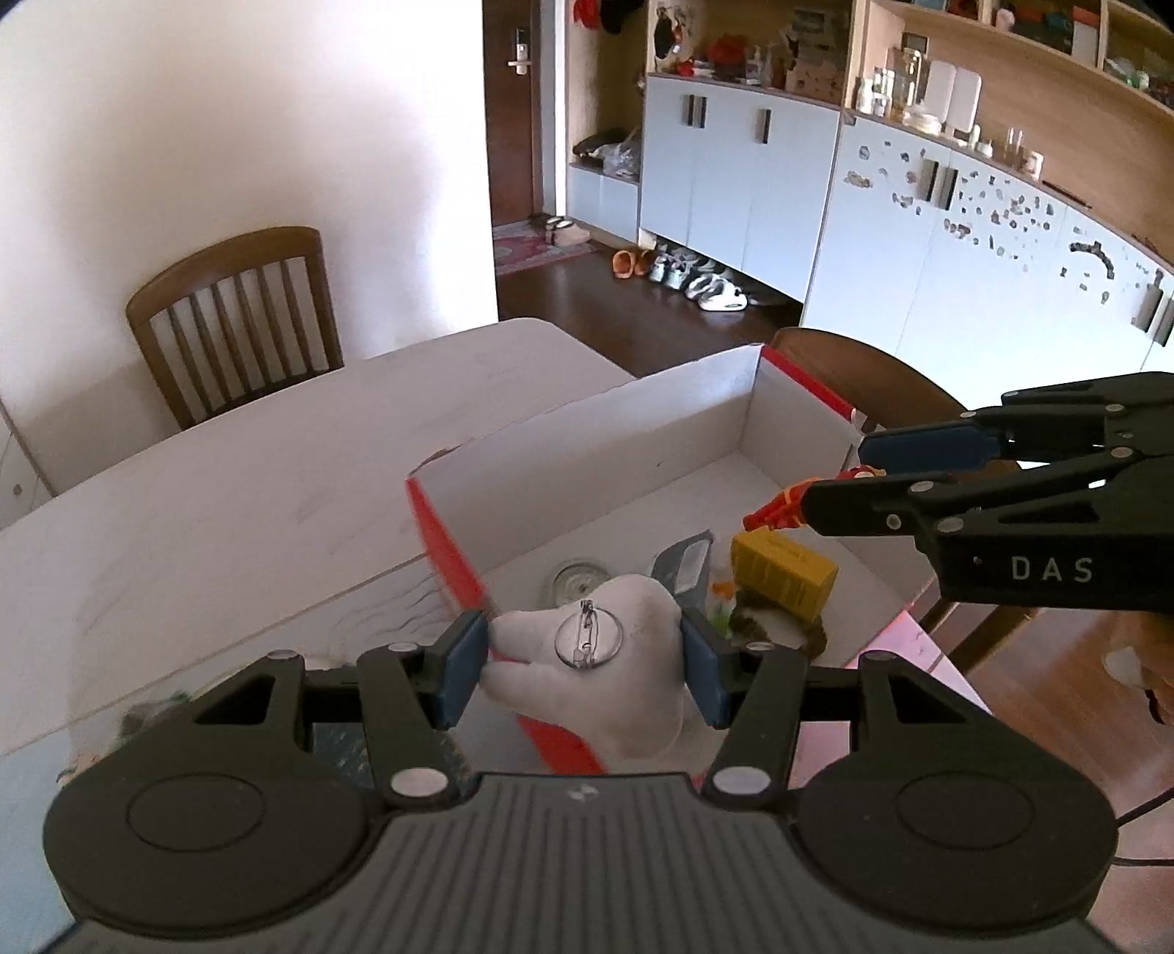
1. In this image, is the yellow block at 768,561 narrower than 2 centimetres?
No
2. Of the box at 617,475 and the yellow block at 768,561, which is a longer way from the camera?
The box
